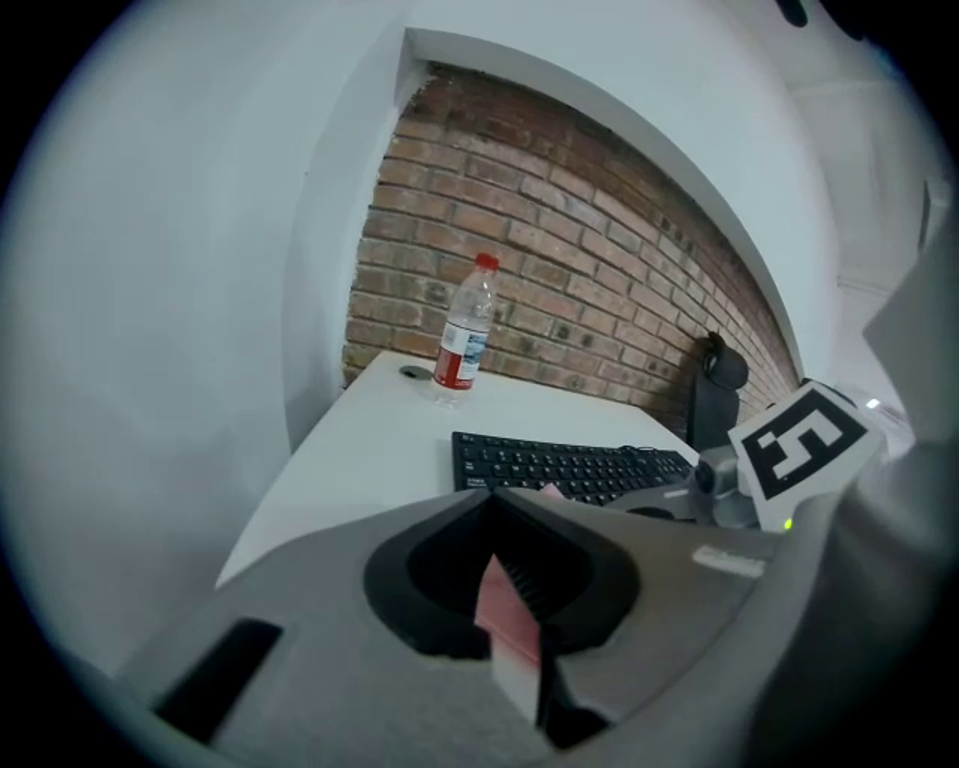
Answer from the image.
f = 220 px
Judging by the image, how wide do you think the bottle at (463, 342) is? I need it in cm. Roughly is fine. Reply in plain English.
I'd estimate 6 cm.

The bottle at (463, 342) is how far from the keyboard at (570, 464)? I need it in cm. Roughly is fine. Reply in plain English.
I get 20 cm.

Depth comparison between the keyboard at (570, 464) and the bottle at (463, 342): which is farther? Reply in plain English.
That would be the bottle.

